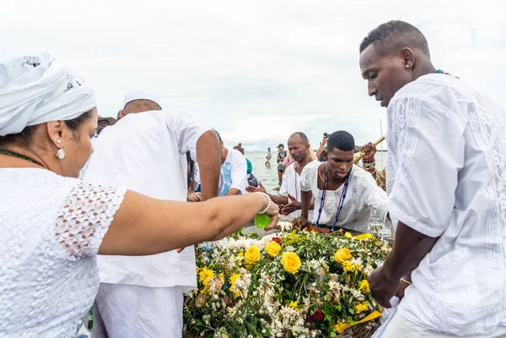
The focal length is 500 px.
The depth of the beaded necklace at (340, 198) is 2.77 m.
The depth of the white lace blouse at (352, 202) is 2.74 m.
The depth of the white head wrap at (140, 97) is 2.26 m.
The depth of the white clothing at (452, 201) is 1.47 m.
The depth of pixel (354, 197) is 2.74 m.
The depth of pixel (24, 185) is 1.35 m.
